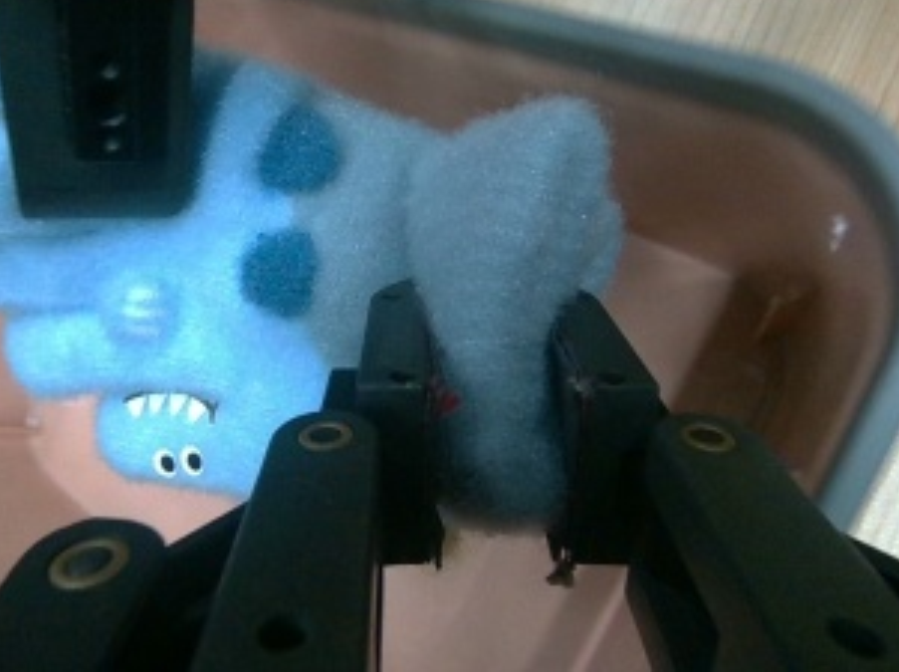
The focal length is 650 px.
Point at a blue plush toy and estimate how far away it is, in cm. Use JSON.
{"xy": [186, 315], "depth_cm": 11.4}
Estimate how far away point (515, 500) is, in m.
0.084
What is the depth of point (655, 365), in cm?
17.3
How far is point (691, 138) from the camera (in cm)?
12.1
